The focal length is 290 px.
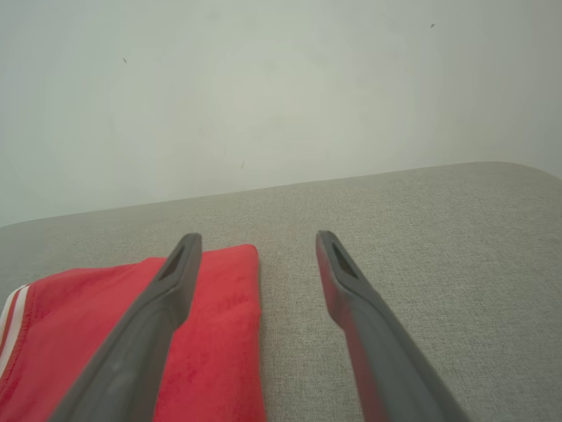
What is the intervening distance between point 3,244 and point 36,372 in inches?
15.24

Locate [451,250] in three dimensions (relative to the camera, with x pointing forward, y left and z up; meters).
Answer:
(0.270, -0.159, -0.037)

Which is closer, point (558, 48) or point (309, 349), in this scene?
point (309, 349)

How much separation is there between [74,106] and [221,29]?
360 millimetres

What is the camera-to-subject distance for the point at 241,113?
23.71 inches

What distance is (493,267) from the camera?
9.62 inches

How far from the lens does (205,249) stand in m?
0.323

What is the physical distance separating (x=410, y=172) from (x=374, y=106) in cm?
18.3

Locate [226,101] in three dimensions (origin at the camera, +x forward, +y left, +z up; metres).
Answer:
(0.594, 0.110, 0.221)

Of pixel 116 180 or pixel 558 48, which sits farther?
pixel 116 180

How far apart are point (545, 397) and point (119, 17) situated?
0.759m

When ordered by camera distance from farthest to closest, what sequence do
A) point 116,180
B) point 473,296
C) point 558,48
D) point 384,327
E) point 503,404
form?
point 116,180 → point 558,48 → point 473,296 → point 503,404 → point 384,327

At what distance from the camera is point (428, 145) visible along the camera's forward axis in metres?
0.608

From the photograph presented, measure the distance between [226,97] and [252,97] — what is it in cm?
5.2

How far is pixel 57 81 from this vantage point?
59.3cm

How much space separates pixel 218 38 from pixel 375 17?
28.3 centimetres

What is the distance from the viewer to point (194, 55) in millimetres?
564

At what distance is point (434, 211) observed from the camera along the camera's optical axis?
0.335 metres

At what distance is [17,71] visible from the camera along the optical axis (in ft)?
1.932

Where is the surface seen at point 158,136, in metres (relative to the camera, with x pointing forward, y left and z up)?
(0.631, 0.267, 0.163)

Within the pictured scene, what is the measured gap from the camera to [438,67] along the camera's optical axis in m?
0.550

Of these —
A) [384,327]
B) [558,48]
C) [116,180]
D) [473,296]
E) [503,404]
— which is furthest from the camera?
[116,180]

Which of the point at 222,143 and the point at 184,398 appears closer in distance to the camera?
the point at 184,398
